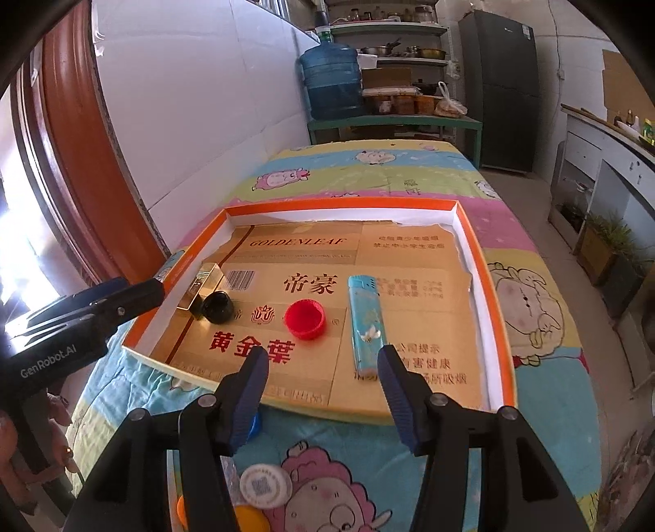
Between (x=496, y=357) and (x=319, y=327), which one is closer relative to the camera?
(x=496, y=357)

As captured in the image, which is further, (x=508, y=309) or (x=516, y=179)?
(x=516, y=179)

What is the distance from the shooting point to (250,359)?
104mm

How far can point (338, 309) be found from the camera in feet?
0.659

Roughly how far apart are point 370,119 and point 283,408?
3.786ft

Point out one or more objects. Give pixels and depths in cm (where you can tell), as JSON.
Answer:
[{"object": "white disc", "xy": [265, 486], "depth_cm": 10.6}, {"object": "orange cap", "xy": [250, 518]}]

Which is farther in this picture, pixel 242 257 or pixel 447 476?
pixel 242 257

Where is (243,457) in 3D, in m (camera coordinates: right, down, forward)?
(-0.053, 0.111, 0.129)

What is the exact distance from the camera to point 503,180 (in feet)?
4.898

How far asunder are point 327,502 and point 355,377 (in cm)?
8.6

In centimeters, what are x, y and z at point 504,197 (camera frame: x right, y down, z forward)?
(120.6, -59.5, 130.3)

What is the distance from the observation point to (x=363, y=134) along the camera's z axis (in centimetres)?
162.7

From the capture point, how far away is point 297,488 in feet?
0.370

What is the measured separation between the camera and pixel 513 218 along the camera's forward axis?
0.878 feet

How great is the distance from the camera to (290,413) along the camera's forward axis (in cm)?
14.8

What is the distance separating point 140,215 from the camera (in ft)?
0.901

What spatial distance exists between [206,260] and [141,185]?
16.4 cm

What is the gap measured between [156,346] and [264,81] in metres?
0.770
